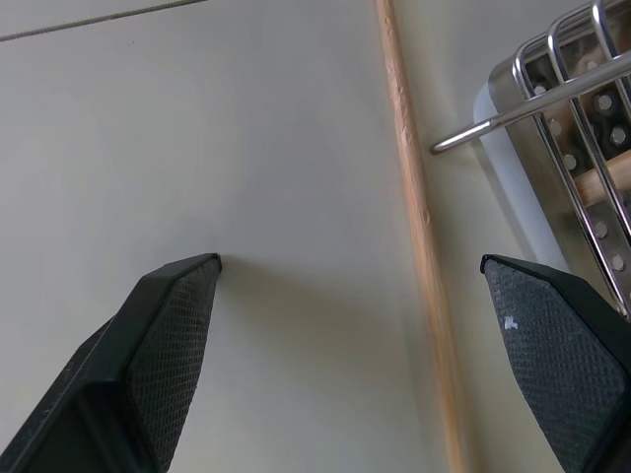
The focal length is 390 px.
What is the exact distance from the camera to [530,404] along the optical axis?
0.081 m

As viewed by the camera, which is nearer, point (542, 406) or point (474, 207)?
point (542, 406)

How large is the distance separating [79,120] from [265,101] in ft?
0.165

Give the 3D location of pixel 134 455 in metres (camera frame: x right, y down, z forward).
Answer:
(-0.029, 0.035, 0.061)

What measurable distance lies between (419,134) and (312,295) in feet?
0.187

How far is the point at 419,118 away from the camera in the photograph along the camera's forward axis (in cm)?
11.6

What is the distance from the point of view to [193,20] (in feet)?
0.363

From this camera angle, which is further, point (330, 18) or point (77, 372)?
point (330, 18)

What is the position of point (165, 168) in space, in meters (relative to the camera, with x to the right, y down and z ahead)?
(-0.040, -0.019, 0.105)

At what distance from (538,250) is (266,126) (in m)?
0.091

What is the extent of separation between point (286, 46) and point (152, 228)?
6.4cm

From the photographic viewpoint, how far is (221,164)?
107 mm

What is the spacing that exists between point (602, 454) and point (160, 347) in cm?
7.3

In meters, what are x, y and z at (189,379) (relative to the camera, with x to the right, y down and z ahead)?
(-0.026, 0.029, 0.079)

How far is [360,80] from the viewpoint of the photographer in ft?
0.369

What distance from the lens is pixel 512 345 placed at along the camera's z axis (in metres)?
0.089

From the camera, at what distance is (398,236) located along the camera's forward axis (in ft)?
0.360

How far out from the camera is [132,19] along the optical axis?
0.357 ft

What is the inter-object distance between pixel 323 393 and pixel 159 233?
0.061 meters

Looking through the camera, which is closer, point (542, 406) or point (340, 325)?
point (542, 406)

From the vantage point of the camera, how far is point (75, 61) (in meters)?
0.106
